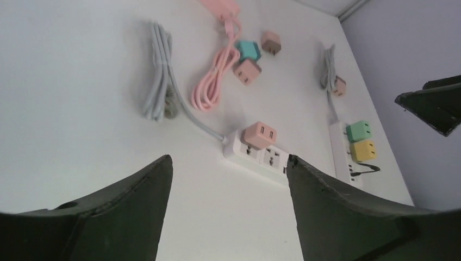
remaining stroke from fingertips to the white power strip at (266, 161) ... 14 cm
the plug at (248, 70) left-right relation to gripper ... Right
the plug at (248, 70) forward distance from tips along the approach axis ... 31 cm
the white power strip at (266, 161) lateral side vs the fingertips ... Right
